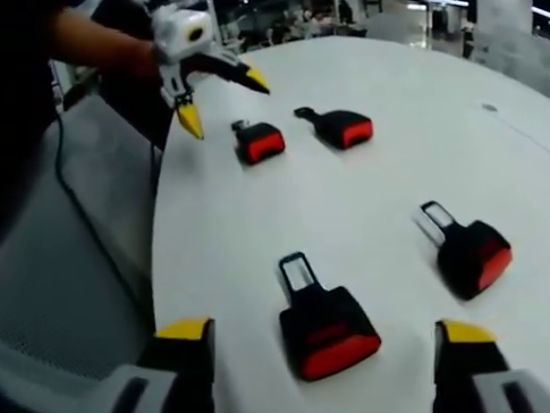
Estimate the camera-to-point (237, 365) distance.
13.2 cm
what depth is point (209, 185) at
28.4 cm
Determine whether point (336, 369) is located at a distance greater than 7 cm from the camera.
Yes
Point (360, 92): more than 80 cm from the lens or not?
No
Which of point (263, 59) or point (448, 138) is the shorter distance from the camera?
Point (448, 138)
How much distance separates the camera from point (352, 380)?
10.8 cm
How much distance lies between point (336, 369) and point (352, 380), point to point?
1.7 cm
